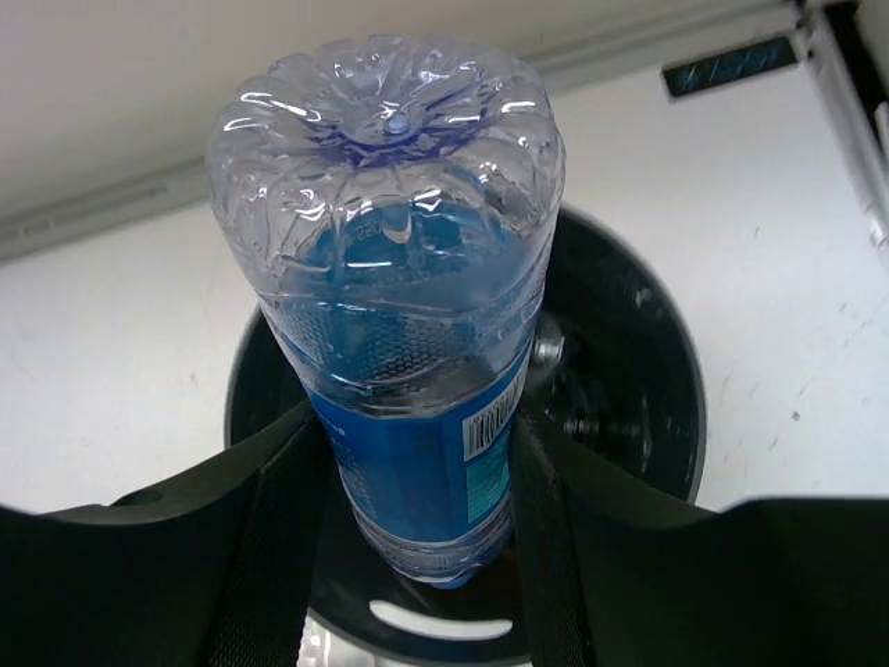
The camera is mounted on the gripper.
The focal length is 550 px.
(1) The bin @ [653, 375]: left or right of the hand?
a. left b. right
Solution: b.
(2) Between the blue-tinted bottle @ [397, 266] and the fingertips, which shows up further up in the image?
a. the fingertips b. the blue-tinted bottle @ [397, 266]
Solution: b.
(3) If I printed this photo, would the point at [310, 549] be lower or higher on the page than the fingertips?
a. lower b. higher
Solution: a.
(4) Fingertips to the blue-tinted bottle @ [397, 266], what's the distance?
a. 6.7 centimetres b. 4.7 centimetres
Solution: a.
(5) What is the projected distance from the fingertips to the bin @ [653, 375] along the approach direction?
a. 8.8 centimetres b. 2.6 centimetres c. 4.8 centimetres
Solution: c.
